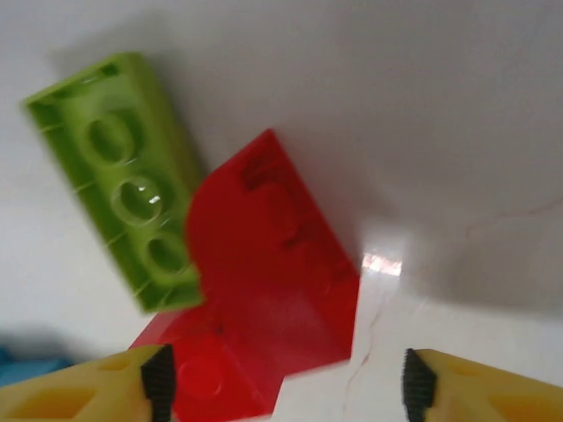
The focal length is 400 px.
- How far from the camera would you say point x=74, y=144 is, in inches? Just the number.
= 4.0
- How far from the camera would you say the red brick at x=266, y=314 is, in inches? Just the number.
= 3.3
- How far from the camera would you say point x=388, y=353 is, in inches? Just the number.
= 4.6
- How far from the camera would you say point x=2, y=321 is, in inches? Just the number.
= 6.1
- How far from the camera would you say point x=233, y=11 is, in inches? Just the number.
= 3.5
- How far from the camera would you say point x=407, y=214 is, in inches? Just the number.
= 3.9
